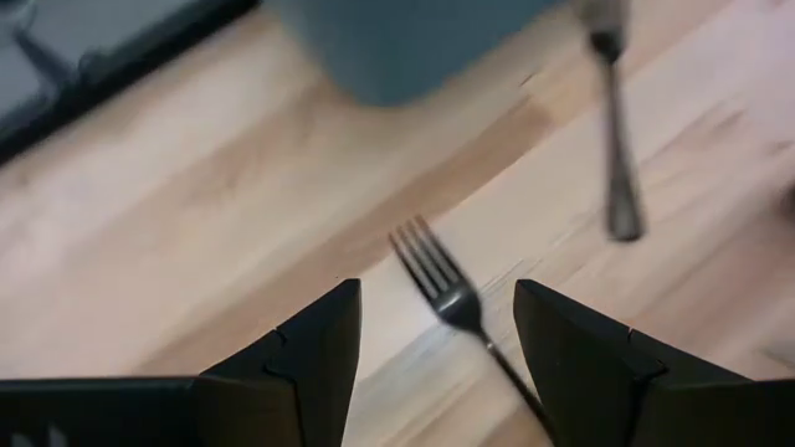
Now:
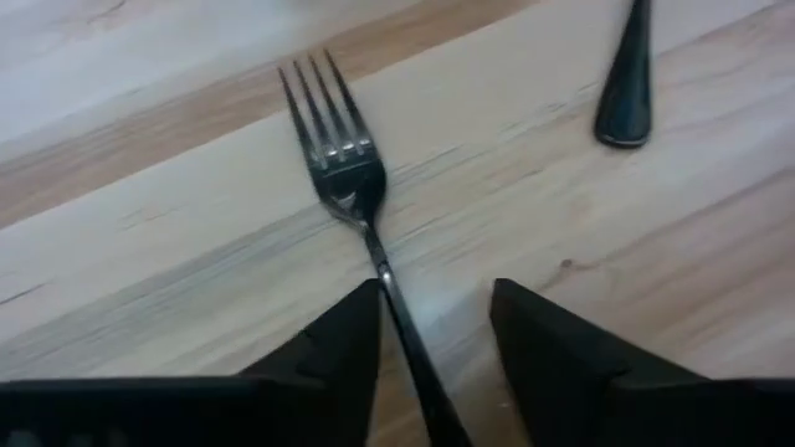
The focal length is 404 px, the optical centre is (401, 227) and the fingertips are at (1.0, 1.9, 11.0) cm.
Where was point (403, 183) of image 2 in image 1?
[496, 291]
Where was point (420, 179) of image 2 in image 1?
[507, 286]
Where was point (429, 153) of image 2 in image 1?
[507, 266]
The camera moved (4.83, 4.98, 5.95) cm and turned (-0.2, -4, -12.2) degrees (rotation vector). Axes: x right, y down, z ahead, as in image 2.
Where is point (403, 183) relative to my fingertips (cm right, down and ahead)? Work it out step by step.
Same point in image 1: (496, 291)
Lens distortion: small
With the camera's turn undone = (496, 291) rotated by (0.2, 4, 12.2) degrees = (510, 313)
Parallax in y = 313 - 183 = 130 px
Pixels from centre = 313 - 227 = 86 px
Depth = (focal length * move down - pixels from centre * move ahead) / parallax = (404 * 4.98 - 86 * 5.95) / 130 = (2011.92 - 511.7) / 130 = 1500.22 / 130 = 11.5 cm
Right of the camera = (x - centre x) * depth / focal length = (403 - 401) * 11.5 / 404 = 0.1 cm
Down from the camera = (y - centre y) * depth / focal length = (183 - 227) * 11.5 / 404 = -1.3 cm
From the fingertips = (right, down, depth) - fingertips = (0.1, -1.3, 11.5) - (1.0, 1.9, 11.0) = (-0.9, -3.2, 0.5) cm
Between the fingers? no
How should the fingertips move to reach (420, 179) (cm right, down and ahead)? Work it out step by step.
Same point in image 1: (507, 286)
Lens distortion: small
With the camera's turn undone = (507, 286) rotated by (0.2, 4, 12.2) degrees = (522, 310)
Parallax in y = 310 - 179 = 131 px
Pixels from centre = 310 - 227 = 83 px
Depth = (focal length * move down - pixels from centre * move ahead) / parallax = (404 * 4.98 - 83 * 5.95) / 131 = (2011.92 - 493.85) / 131 = 1518.07 / 131 = 11.6 cm
Right of the camera = (x - centre x) * depth / focal length = (420 - 401) * 11.6 / 404 = 0.5 cm
Down from the camera = (y - centre y) * depth / focal length = (179 - 227) * 11.6 / 404 = -1.4 cm
From the fingertips = (right, down, depth) - fingertips = (0.5, -1.4, 11.6) - (1.0, 1.9, 11.0) = (-0.5, -3.3, 0.6) cm
Between the fingers? no
